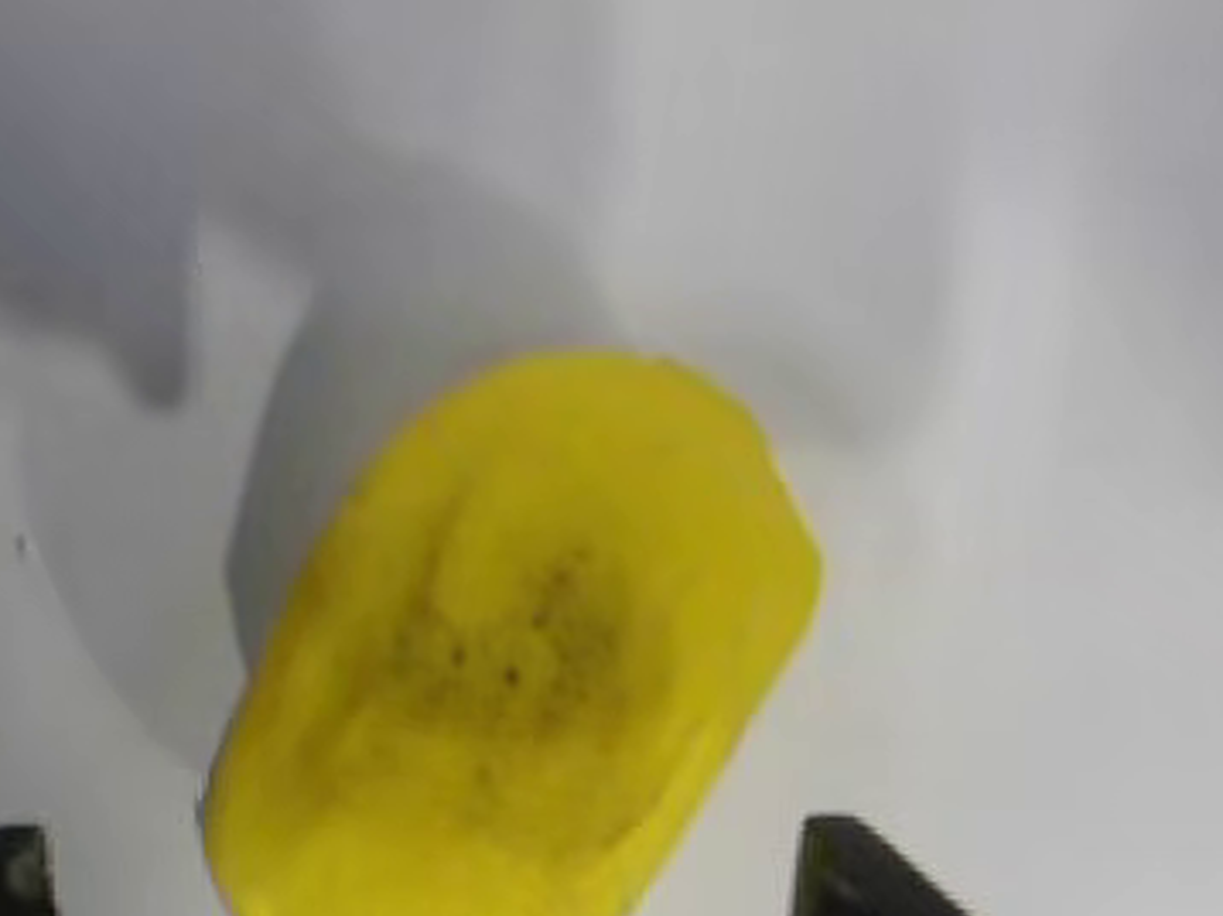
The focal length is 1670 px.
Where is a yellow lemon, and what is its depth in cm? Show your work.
Position in the image: (548, 610)
Opposite edges: (305, 569), (690, 810)
Apparent span = √((690 - 305)² + (810 - 569)²) = 454 px
Physical span ≈ 4.0 cm
Distance from the camera = focal length · physical span / apparent span = 1670 · 4.0 / 454 = 14.7 cm
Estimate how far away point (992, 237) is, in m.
0.174
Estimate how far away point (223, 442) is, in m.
0.194
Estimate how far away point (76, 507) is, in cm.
19.5
